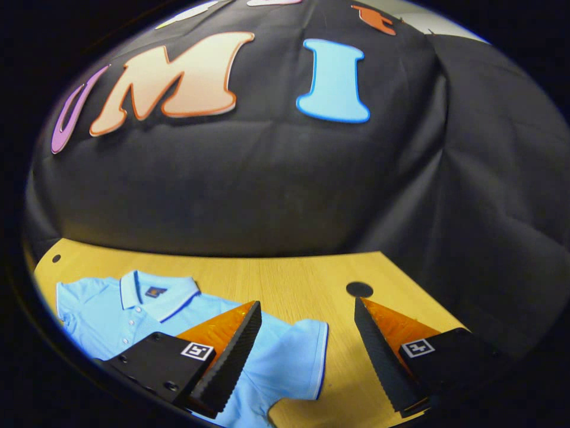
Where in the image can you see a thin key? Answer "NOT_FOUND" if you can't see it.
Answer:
NOT_FOUND
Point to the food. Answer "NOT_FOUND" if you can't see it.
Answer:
NOT_FOUND
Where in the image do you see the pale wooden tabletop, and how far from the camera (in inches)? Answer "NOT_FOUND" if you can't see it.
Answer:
(284,279), 13.5in
